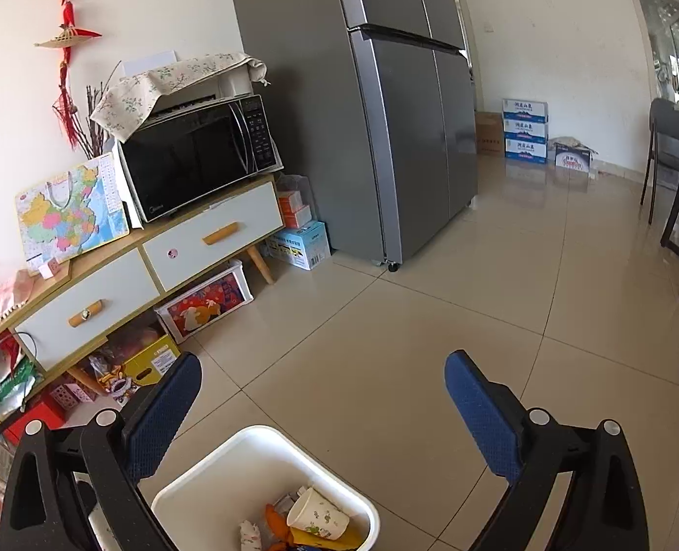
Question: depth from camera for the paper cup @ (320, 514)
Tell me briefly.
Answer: The camera is separated from the paper cup @ (320, 514) by 34.6 cm.

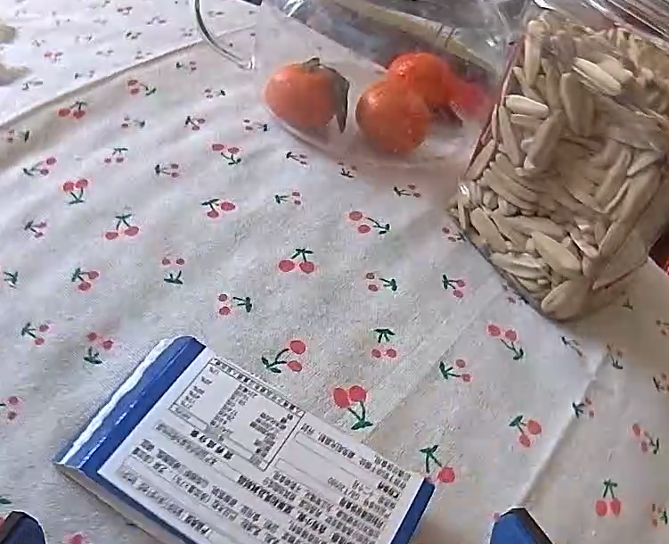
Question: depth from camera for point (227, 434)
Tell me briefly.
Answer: The camera is separated from point (227, 434) by 15.2 cm.

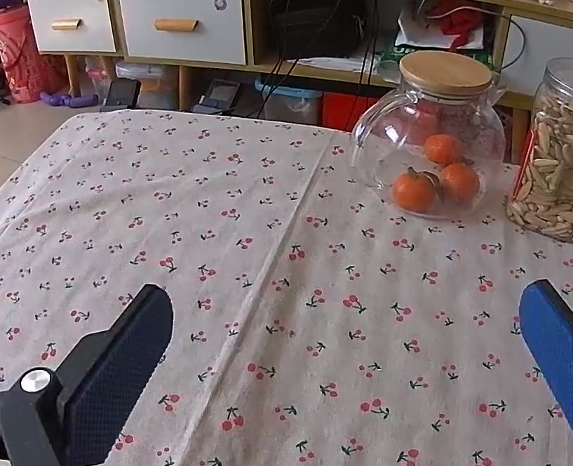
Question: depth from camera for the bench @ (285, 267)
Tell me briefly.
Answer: The camera is separated from the bench @ (285, 267) by 35.3 cm.

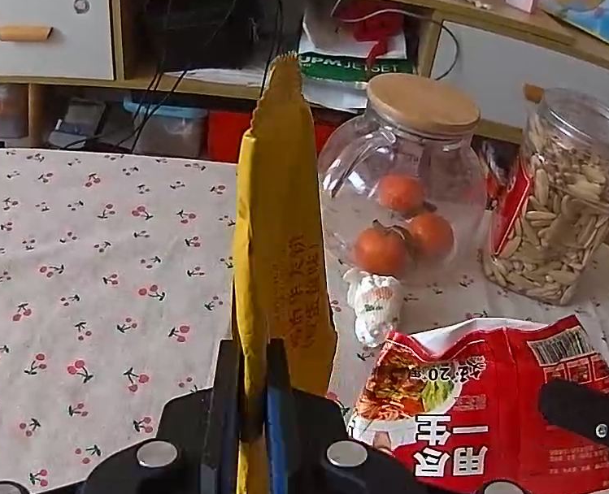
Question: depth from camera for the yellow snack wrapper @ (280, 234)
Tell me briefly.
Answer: The camera is separated from the yellow snack wrapper @ (280, 234) by 11.7 cm.

